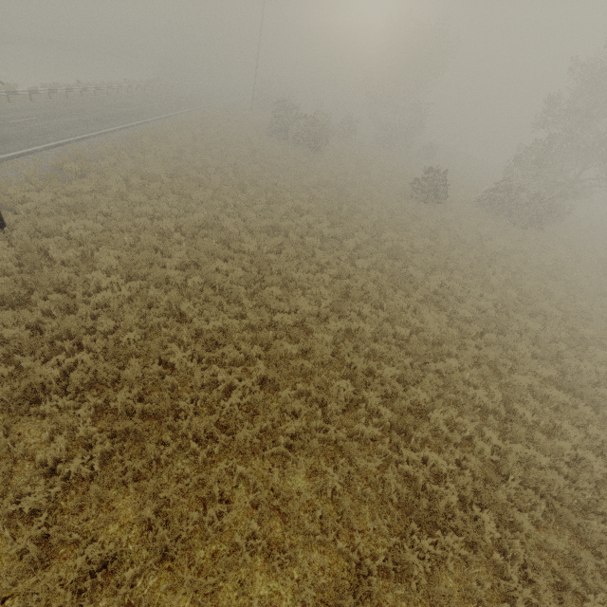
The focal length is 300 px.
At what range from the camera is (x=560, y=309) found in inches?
563

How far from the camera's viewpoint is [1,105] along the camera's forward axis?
2078 centimetres

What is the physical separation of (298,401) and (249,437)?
131 centimetres

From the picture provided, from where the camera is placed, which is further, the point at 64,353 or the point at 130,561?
the point at 64,353

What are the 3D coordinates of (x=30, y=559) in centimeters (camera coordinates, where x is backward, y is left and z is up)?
(-432, 388, -364)

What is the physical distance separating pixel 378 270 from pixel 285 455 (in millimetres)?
9584

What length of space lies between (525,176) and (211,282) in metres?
32.4

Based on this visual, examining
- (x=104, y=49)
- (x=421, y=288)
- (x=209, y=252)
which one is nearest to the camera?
(x=209, y=252)

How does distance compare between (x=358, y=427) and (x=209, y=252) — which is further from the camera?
(x=209, y=252)

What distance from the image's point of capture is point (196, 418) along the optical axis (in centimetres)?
615

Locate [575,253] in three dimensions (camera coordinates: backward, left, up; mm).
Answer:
(-21016, -18816, 3448)

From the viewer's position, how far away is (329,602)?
489 cm

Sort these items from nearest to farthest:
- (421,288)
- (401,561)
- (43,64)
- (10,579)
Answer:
(10,579) → (401,561) → (421,288) → (43,64)

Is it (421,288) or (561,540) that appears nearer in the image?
(561,540)

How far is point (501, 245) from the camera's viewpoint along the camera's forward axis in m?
19.3

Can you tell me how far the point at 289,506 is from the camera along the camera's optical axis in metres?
5.41

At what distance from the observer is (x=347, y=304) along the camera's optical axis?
36.4ft

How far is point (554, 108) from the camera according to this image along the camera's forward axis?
78.5 ft

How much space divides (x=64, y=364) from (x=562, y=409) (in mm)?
13216

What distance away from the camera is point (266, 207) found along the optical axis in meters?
16.5
